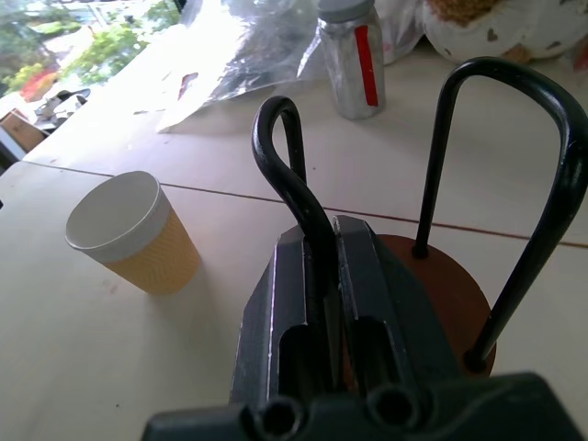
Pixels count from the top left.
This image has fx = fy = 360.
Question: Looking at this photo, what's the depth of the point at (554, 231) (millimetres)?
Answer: 80

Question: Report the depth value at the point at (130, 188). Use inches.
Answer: 11.0

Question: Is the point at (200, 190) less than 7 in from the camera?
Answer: No.

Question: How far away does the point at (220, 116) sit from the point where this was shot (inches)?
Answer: 18.9

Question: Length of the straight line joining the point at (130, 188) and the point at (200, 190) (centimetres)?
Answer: 10.5

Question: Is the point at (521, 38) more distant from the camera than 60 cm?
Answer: No.

